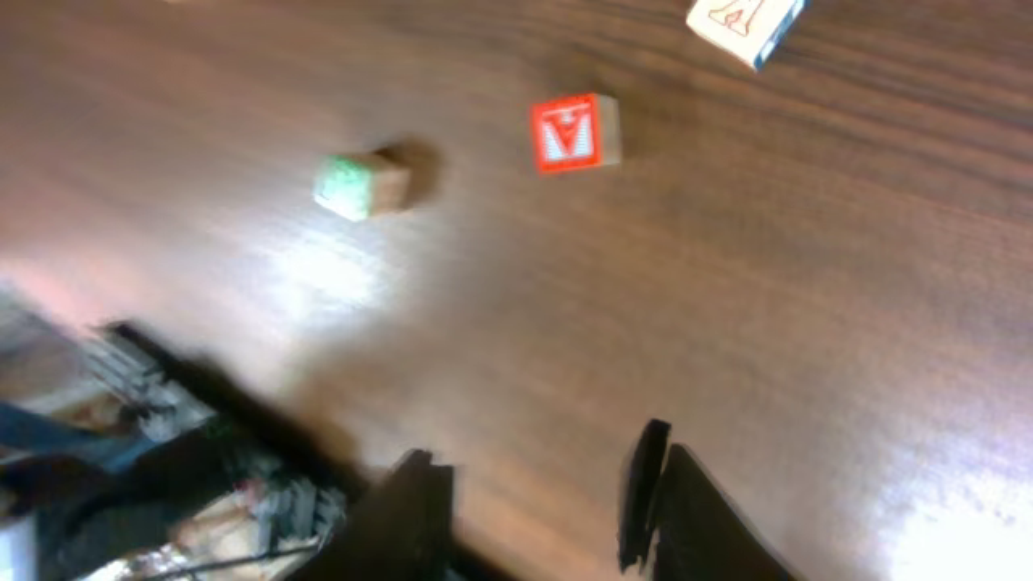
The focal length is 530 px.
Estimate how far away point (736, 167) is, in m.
0.23
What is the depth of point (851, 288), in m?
0.22
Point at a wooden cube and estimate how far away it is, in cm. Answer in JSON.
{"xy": [575, 121], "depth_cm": 23.0}
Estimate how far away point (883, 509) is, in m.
0.24
